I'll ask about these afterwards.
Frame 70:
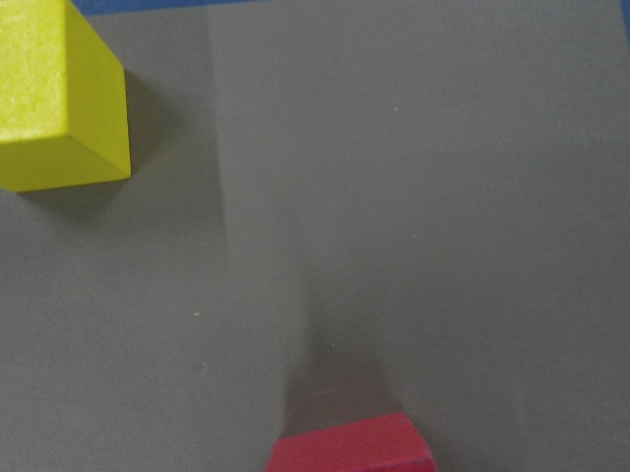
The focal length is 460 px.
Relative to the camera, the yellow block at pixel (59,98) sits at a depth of 5.6 in.
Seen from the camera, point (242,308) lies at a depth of 7.2 in.
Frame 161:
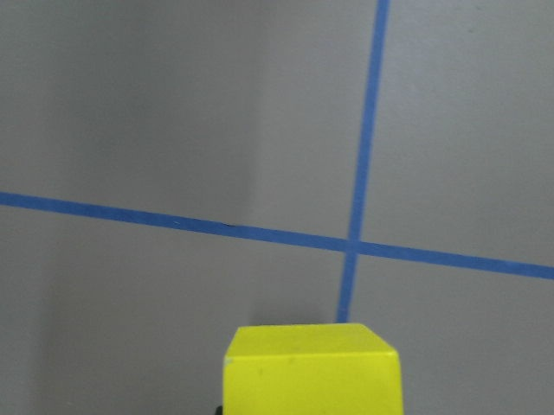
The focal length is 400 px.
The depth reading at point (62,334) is 11.9 in.
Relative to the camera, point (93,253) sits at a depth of 12.0 in.
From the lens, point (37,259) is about 12.0 in away.
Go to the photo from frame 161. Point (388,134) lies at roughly 12.4 in from the camera.
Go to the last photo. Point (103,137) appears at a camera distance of 12.2 in.
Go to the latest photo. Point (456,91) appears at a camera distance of 12.5 in.
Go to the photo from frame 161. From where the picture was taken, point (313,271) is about 12.1 in away.
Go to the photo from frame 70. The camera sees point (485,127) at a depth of 7.6 in.
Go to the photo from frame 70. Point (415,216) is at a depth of 7.4 in.
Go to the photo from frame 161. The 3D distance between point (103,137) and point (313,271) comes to 7.5 in.
